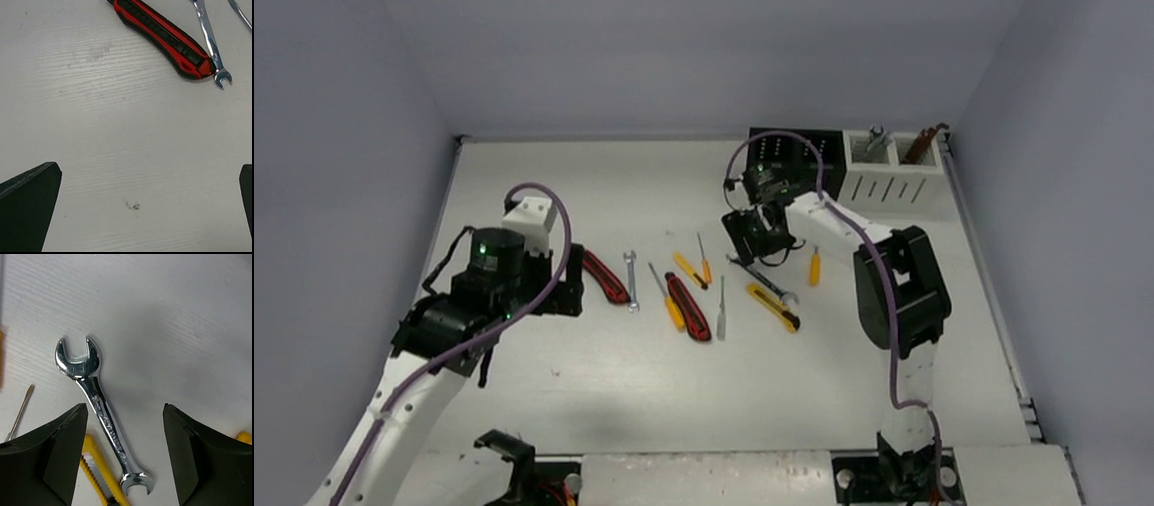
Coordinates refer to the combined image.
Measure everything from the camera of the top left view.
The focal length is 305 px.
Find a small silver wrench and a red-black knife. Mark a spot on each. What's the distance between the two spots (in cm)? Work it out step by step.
Small silver wrench: at (206, 33), depth ≈ 36.5 cm
Red-black knife: at (159, 24), depth ≈ 34.8 cm
Gap in the image plane ≈ 5.6 cm
Depth gap = 36.5 - 34.8 = 1.7 cm
Total distance = sqrt(gap in the image plane^2 + depth gap^2) = sqrt(5.6^2 + 1.7^2) = 5.9 cm
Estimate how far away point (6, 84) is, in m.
0.363
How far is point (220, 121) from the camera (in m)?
0.364
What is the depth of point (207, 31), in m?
0.365
